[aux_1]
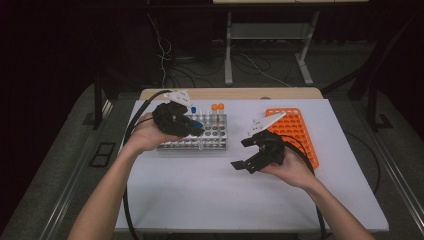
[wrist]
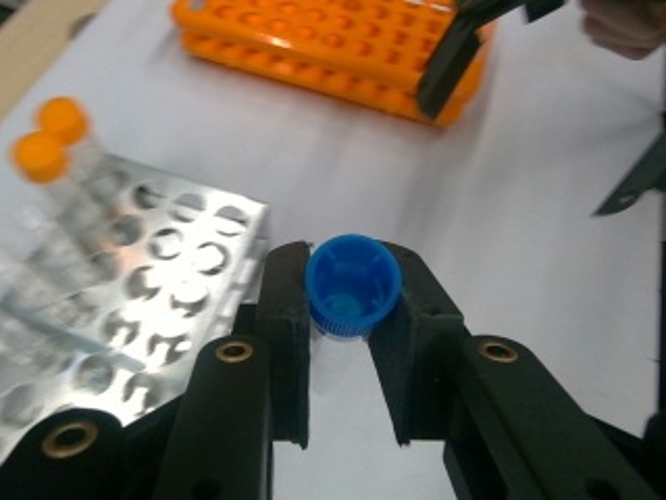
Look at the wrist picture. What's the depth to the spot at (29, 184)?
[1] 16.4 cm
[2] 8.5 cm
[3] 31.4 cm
3
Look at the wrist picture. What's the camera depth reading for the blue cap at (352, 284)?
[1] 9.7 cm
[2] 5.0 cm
1
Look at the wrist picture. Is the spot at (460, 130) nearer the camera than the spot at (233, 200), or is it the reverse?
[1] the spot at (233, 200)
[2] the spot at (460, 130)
1
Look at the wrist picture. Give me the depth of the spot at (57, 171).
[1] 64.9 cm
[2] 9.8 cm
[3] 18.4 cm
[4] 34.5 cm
3
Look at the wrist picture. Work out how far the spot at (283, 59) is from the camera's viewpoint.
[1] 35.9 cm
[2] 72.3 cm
1
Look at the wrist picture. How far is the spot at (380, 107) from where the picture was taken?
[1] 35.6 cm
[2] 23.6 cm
1
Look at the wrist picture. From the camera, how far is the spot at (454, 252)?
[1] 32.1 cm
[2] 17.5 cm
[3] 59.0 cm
1
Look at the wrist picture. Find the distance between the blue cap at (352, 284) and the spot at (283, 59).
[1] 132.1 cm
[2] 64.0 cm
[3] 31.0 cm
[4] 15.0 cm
3
